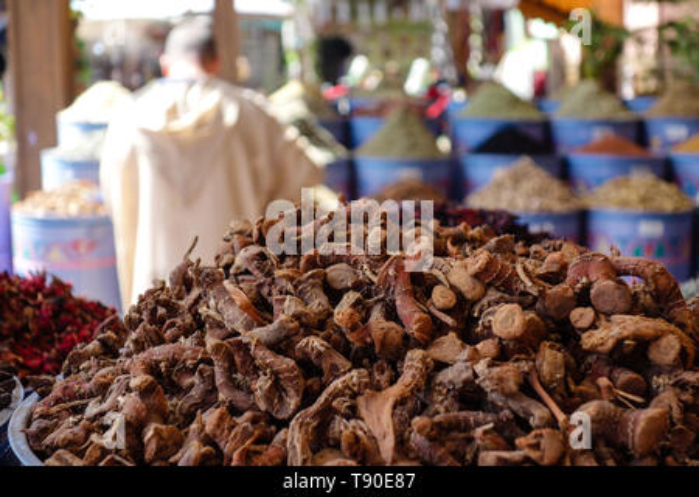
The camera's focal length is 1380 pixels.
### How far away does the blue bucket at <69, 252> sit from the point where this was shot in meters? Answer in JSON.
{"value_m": 4.71}

